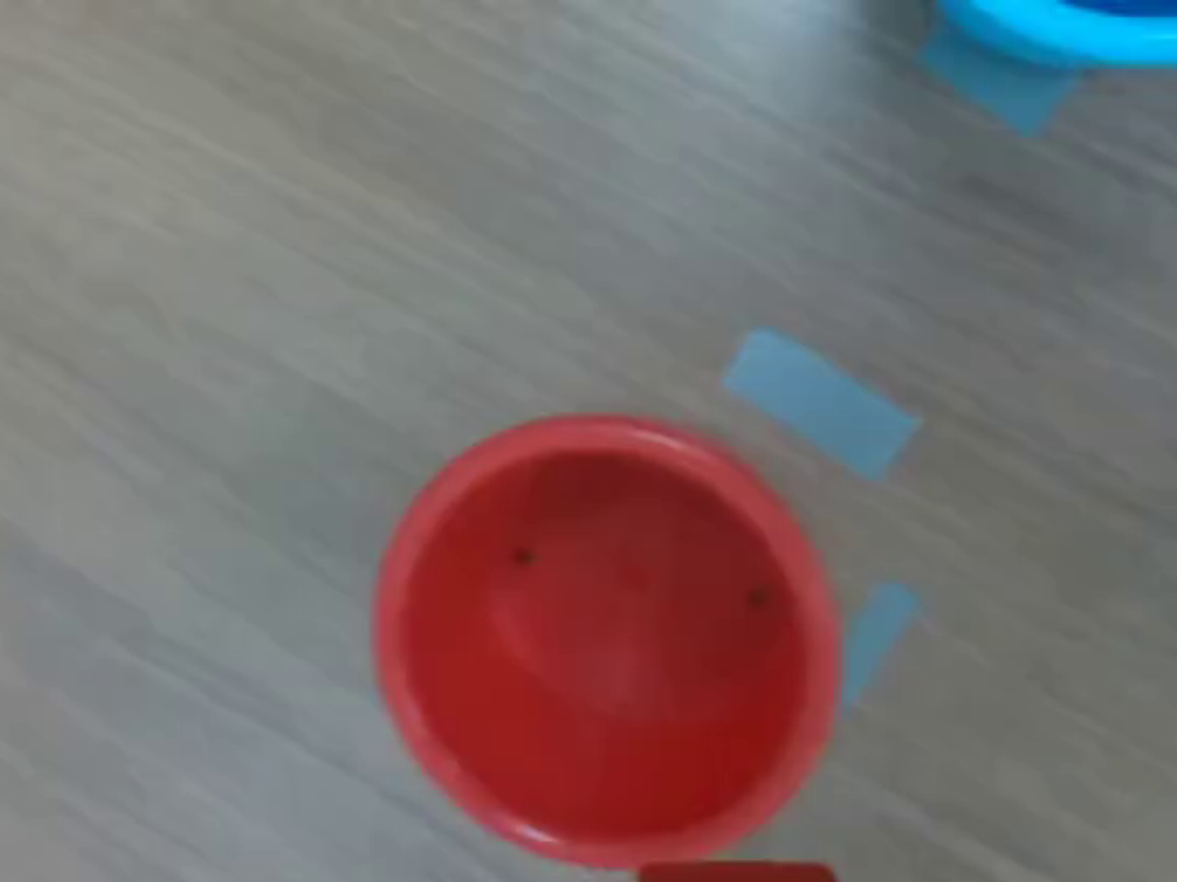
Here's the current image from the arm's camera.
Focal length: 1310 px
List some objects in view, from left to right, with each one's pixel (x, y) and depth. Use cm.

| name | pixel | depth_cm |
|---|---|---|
| red bowl | [606, 640] | 33.7 |
| blue tape piece | [849, 421] | 31.5 |
| blue tape piece | [890, 610] | 32.2 |
| blue tape piece | [1023, 95] | 29.1 |

